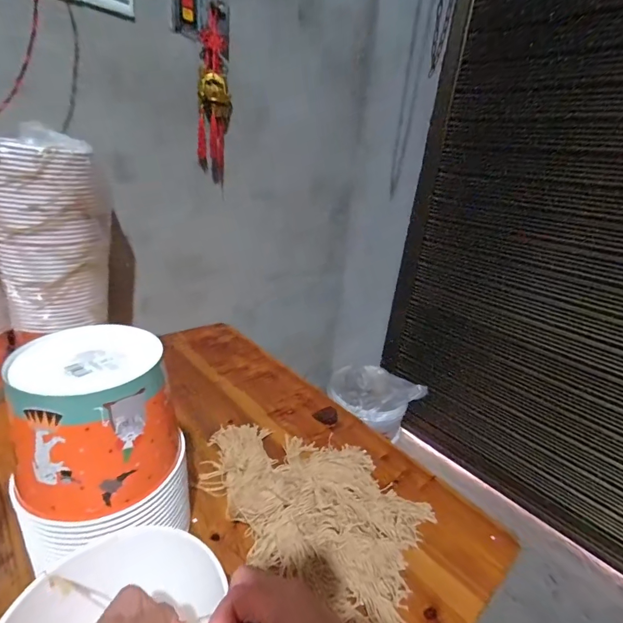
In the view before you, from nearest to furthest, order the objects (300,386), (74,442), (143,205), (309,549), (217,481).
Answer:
(74,442)
(309,549)
(217,481)
(300,386)
(143,205)

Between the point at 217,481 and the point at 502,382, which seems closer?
the point at 217,481

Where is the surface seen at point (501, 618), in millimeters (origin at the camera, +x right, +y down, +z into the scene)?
(547, 885, 1020)

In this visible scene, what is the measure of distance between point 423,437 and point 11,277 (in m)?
1.568

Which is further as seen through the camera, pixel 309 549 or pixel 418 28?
pixel 418 28

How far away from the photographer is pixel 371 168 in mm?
1410

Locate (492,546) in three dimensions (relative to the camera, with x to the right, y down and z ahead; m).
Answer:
(0.252, 0.326, 0.493)

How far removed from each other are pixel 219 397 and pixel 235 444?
172 mm

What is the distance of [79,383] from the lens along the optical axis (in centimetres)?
32.6

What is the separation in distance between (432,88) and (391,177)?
1.092ft

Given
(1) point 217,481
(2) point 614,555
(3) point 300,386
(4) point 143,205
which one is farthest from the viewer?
(2) point 614,555

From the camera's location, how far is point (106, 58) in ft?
2.370

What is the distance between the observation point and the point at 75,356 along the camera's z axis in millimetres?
371

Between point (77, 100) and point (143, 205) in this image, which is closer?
point (77, 100)

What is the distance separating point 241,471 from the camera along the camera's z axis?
1.778ft

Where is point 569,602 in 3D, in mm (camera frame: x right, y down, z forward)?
(770, 868, 1052)

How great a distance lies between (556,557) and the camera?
1.177 m

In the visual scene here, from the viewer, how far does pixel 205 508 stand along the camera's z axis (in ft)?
1.695

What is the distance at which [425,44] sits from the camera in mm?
1198

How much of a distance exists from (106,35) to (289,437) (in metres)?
0.826

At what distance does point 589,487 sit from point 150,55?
5.800ft

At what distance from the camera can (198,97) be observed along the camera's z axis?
829 mm

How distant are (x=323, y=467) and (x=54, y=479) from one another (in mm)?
350
